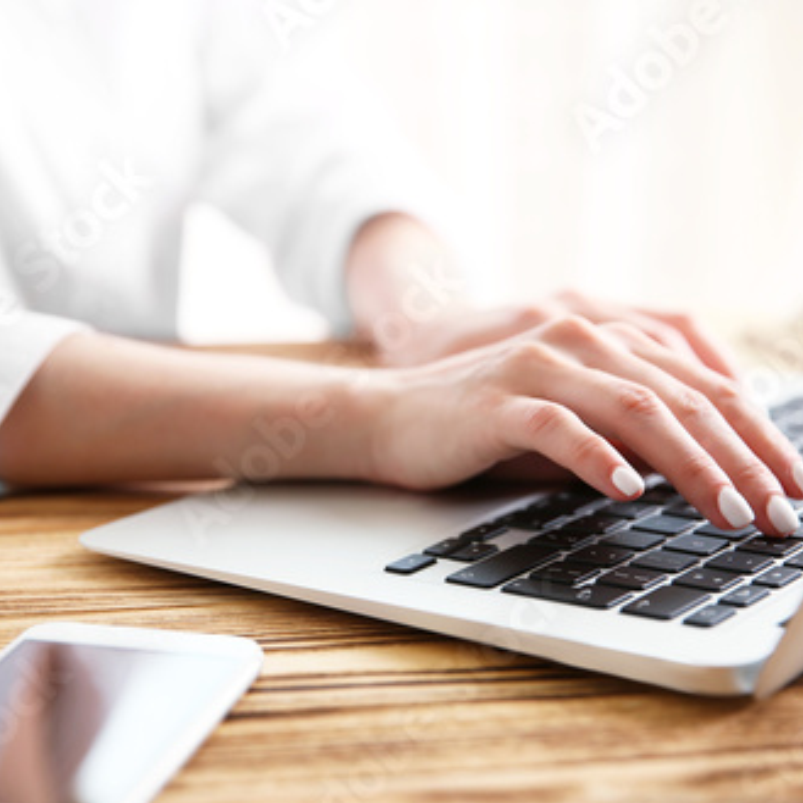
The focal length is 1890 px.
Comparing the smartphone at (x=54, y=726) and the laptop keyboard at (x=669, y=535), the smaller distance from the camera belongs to the smartphone.
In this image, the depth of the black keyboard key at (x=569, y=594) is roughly 20.8 inches.
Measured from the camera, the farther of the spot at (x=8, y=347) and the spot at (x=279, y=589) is the spot at (x=8, y=347).
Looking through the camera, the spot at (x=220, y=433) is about 27.1 inches away.
